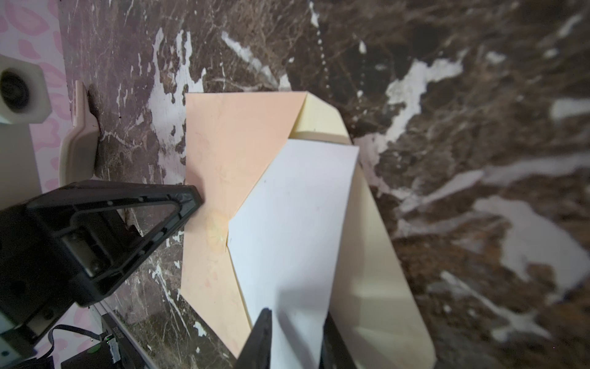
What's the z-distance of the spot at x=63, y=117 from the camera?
20.3 inches
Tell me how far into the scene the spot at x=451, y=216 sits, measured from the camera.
2.6 inches
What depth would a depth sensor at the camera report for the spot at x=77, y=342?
20.5 inches
